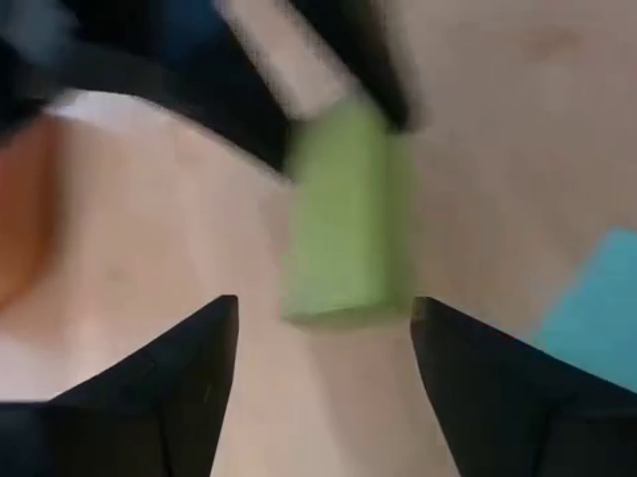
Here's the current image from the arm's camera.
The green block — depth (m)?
around 0.094 m
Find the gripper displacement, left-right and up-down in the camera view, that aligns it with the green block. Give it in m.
0.002 m to the right, then 0.013 m up
